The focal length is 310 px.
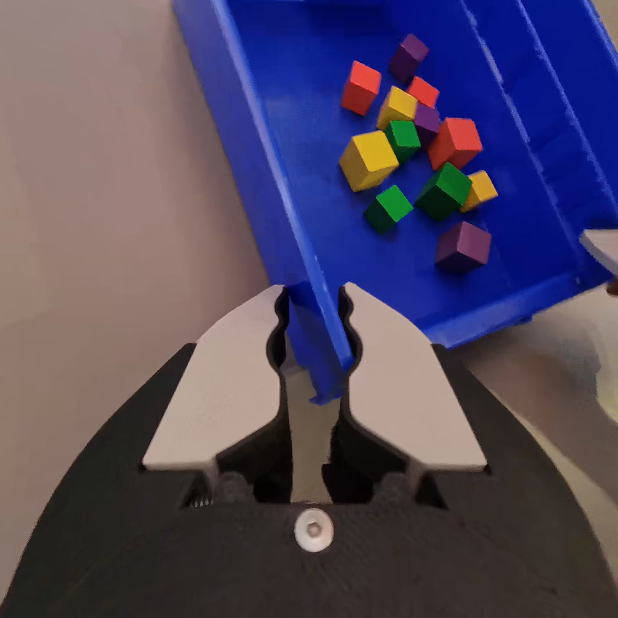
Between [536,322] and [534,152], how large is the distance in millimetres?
127

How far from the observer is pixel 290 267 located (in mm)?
128

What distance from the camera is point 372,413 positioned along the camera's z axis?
2.81 inches

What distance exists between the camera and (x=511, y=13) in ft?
0.671

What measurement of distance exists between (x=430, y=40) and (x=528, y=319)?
231 millimetres

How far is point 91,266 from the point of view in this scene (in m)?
0.171

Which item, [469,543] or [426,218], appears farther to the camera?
[426,218]

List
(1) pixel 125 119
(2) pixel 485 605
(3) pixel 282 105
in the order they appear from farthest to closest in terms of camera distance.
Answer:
(3) pixel 282 105 > (1) pixel 125 119 > (2) pixel 485 605

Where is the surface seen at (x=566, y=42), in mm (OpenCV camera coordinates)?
(153, -158, 187)

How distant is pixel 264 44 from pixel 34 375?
255mm

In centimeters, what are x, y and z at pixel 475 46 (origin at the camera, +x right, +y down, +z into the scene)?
(12.0, -18.8, 22.7)

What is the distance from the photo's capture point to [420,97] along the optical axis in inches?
9.45

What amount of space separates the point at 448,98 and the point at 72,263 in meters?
0.290

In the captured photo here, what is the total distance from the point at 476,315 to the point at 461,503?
123 mm

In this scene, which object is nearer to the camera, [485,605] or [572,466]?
[485,605]

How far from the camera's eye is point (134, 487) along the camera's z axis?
58mm

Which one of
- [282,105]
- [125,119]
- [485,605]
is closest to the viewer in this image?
[485,605]

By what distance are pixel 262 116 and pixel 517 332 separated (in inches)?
9.36

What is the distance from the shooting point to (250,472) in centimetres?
7.0

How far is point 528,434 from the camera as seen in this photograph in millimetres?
66

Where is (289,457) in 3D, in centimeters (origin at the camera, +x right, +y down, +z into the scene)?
(-1.0, 8.4, 17.7)

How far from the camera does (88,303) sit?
6.55 inches

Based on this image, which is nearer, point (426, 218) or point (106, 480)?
point (106, 480)
